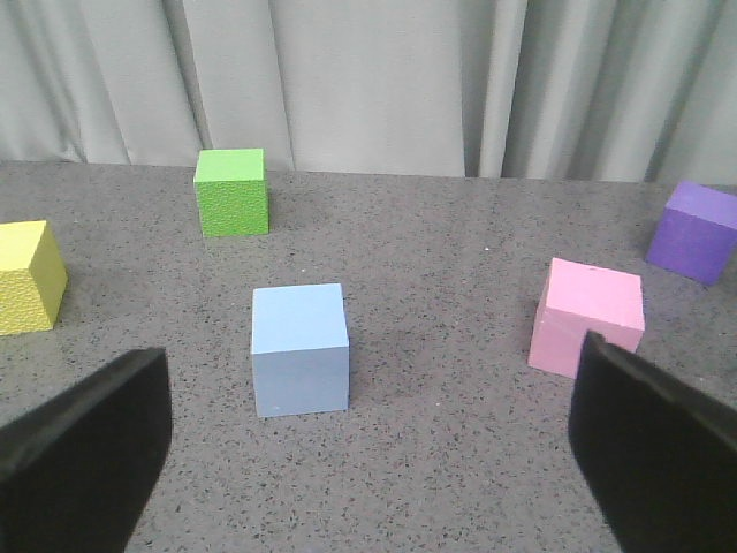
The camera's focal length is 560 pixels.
The estimated depth of the spot at 502,115 from the camera is sixty-two centimetres.
The z-distance from the camera to the spot at 293,376 is thirty-five centimetres.
Seen from the camera, the spot at 22,180 lies at a depth of sixty-one centimetres.
Depth-wise, of the spot at 297,156 and the spot at 108,29, the nearer is the spot at 108,29.
